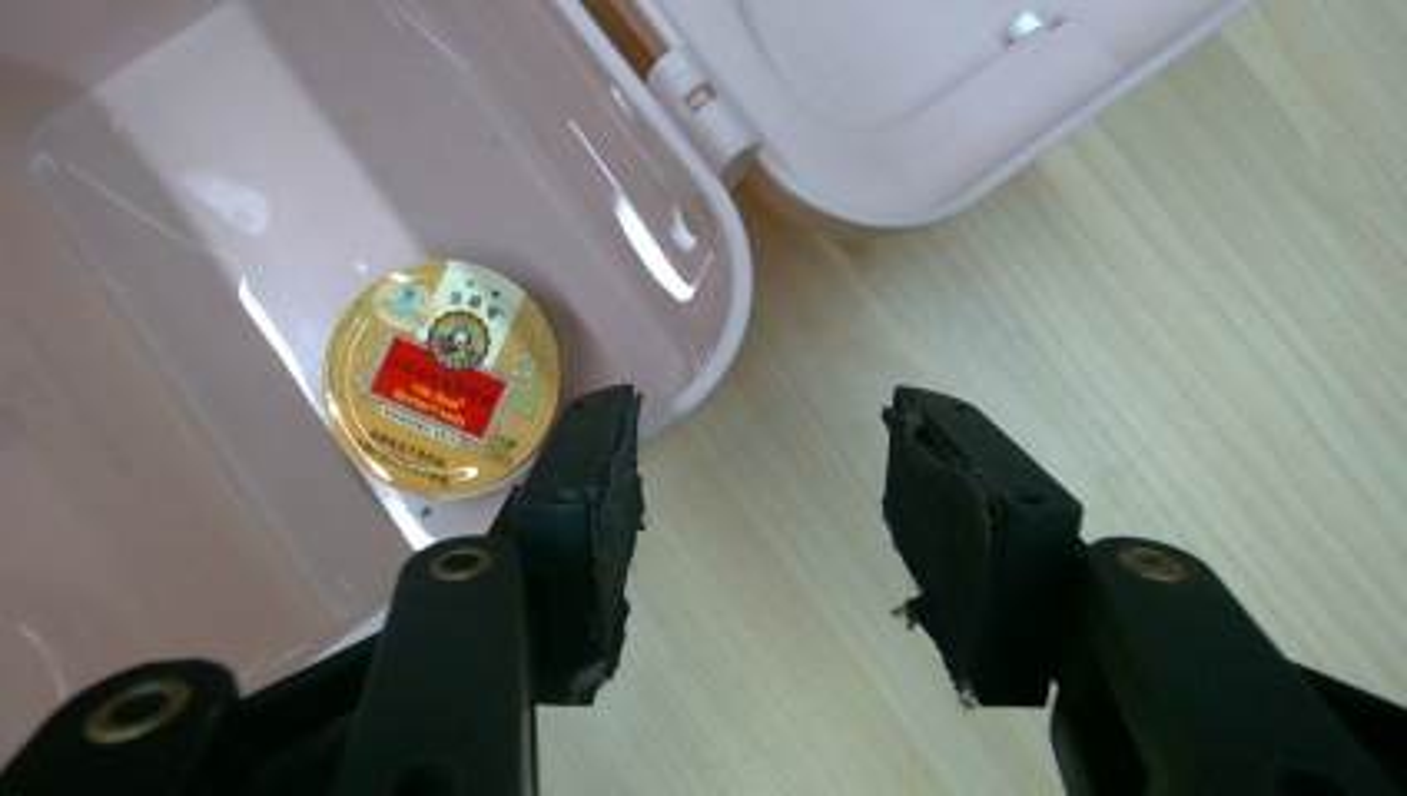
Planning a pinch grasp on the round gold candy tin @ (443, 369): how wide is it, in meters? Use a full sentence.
The estimated width of the round gold candy tin @ (443, 369) is 0.068 meters.
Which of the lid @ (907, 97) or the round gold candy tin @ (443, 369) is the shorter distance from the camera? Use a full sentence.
Of the lid @ (907, 97) and the round gold candy tin @ (443, 369), nearest the camera position is the lid.
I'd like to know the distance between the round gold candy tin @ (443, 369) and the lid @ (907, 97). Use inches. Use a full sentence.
Taking depth into account, the round gold candy tin @ (443, 369) and the lid @ (907, 97) are 5.6 inches apart.
